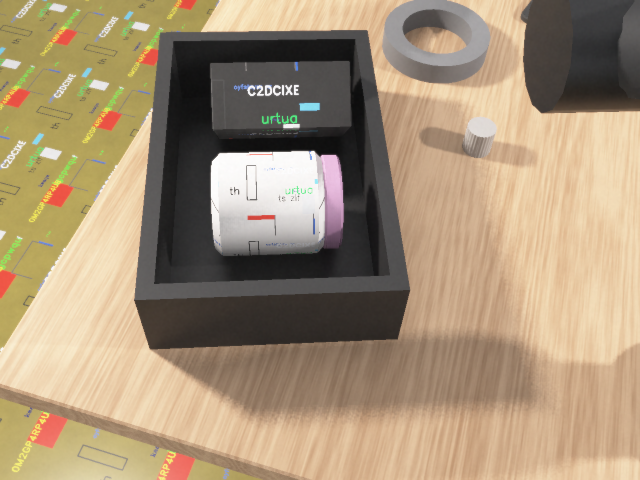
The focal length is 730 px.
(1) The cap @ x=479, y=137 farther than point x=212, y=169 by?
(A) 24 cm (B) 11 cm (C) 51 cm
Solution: (B) 11 cm
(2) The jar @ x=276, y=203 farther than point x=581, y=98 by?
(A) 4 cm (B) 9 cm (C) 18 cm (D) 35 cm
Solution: (B) 9 cm
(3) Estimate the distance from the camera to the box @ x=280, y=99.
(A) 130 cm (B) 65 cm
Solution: (B) 65 cm
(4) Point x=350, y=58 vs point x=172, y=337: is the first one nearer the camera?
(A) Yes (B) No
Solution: (B) No
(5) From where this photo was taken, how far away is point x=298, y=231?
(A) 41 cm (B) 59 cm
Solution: (B) 59 cm
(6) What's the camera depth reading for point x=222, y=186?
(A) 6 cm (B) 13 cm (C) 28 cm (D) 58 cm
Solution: (D) 58 cm
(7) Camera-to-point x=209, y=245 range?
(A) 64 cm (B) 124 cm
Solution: (A) 64 cm
